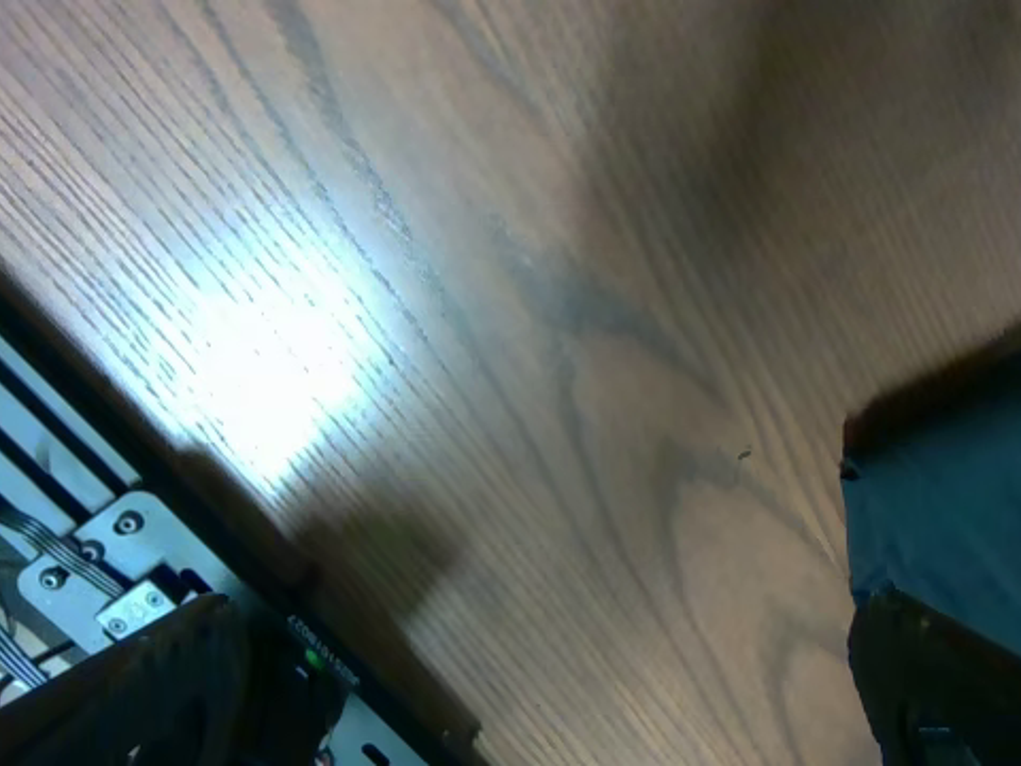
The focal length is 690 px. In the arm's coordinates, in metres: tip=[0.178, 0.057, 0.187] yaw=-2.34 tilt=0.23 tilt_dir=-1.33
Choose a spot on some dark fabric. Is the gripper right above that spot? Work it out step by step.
Dark fabric: at (1007, 524)
Going straight down, the gripper lands at: (490, 339)
Gap right in the image: about 0.226 m
Gap up in the image: about -0.078 m
Image right, in the arm's axes = (cos(yaw), sin(yaw)) = (cos(-2.34), sin(-2.34)) = (-0.696, -0.718)
Image up, in the arm's axes = (-sin(yaw), cos(yaw)) = (0.718, -0.696)
Move = gap right * image right + gap up * image up = 0.226 * (-0.696, -0.718) + (-0.078) * (0.718, -0.696) = (-0.213, -0.108) m
New position = tip + move = (0.178, 0.057) + (-0.213, -0.108) = (-0.035, -0.051) m
Distance to move = sqrt((-0.213)^2 + (-0.108)^2) = 0.239 m
Lined up (within 0.02 m)? 0.239 >= 0.02, so no
